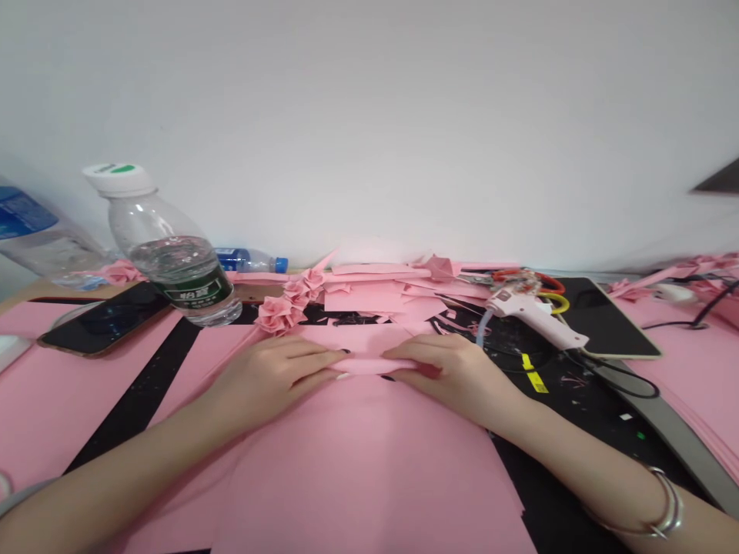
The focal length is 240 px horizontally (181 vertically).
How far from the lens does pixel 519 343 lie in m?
0.334

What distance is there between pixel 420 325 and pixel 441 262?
0.384ft

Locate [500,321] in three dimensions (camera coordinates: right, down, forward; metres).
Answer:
(0.182, 0.083, 0.361)

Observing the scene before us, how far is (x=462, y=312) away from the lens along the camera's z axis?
35.9 cm

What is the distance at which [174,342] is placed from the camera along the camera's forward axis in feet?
0.864

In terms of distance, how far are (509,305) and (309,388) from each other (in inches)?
10.71

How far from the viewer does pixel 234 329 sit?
11.53 inches

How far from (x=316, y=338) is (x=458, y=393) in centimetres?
16.6

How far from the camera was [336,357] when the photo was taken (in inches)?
9.32

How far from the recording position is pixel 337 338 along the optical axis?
29.8cm

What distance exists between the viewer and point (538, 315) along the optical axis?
32.1cm

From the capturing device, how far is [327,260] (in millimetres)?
339

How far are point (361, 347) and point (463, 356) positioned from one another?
4.87 inches

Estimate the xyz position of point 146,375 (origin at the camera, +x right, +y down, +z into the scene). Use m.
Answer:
(-0.233, 0.137, 0.231)

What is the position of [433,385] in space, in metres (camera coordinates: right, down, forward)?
(0.056, 0.129, 0.224)

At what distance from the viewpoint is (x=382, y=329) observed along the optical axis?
1.035 ft

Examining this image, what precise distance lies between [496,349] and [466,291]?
0.368ft

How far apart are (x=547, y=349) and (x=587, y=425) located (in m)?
0.100
